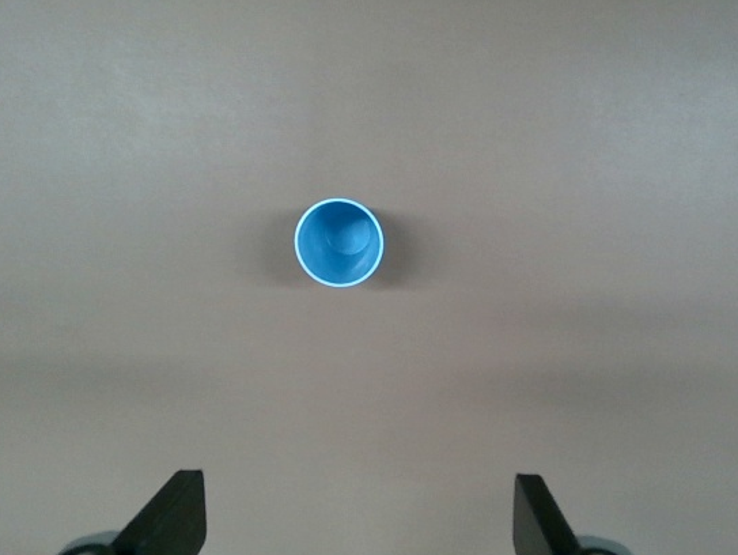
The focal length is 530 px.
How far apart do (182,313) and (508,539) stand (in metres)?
0.469

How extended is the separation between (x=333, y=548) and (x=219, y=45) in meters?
0.581

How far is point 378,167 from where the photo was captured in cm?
55.5

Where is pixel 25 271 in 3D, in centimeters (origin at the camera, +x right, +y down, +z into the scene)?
(-37.3, -0.6, 59.0)

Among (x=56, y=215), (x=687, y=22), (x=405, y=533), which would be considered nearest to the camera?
(x=687, y=22)

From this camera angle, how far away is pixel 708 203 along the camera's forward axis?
542 millimetres

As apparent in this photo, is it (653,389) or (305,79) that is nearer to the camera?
(305,79)

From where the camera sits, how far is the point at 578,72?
1.730 ft

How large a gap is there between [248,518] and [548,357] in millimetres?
405

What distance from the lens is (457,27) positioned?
0.526 meters

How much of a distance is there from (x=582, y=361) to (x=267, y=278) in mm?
364

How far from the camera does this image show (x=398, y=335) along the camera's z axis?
58.6 cm

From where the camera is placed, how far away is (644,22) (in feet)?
1.691

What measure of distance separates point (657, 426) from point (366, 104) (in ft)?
1.604

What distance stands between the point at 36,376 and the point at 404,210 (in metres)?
0.457

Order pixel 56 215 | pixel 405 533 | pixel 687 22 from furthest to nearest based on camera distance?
pixel 405 533 → pixel 56 215 → pixel 687 22

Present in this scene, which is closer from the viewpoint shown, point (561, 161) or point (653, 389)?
point (561, 161)

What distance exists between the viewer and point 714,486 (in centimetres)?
59.5

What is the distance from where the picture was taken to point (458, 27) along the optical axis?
526mm

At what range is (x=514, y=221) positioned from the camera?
1.830 feet

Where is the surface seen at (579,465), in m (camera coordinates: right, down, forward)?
(0.249, 0.222, 0.599)

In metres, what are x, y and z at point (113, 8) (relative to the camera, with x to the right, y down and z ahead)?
(-0.251, -0.265, 0.538)

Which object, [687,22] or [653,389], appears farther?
[653,389]
